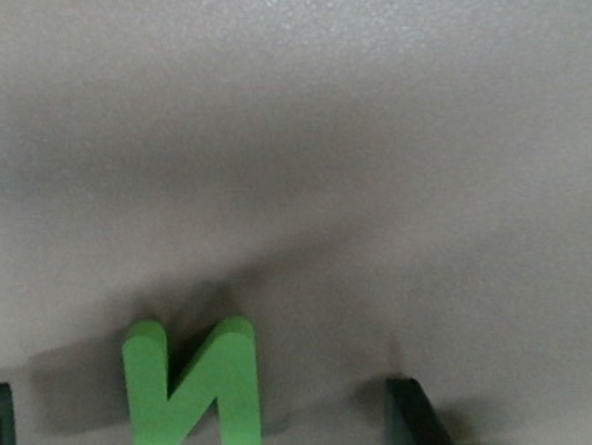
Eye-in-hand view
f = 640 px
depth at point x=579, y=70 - 14 cm
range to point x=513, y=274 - 15 cm
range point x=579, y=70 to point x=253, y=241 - 8 cm
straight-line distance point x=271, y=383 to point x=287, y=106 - 6 cm
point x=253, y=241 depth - 14 cm
